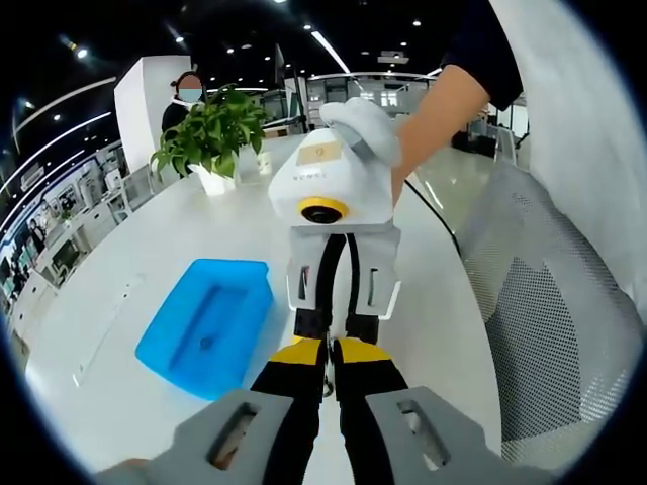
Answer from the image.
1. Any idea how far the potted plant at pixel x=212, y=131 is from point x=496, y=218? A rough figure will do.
62 cm
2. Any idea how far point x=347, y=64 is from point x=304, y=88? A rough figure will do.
140 cm
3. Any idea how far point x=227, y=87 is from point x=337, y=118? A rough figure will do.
60 cm
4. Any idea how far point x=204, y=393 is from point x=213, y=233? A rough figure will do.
36 cm
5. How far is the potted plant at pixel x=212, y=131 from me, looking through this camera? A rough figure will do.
43 cm
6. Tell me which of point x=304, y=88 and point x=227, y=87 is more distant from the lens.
point x=304, y=88
